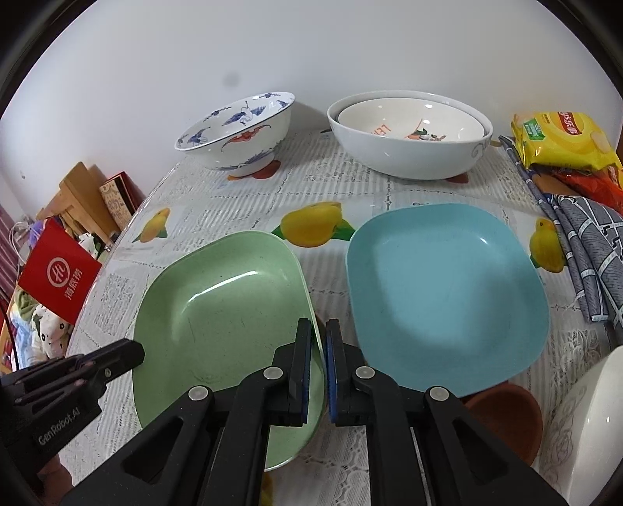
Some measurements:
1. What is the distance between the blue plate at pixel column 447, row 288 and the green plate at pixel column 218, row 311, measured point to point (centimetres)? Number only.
16.6
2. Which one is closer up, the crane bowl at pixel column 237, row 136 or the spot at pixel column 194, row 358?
spot at pixel column 194, row 358
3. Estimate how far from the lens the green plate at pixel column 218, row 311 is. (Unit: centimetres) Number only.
15.8
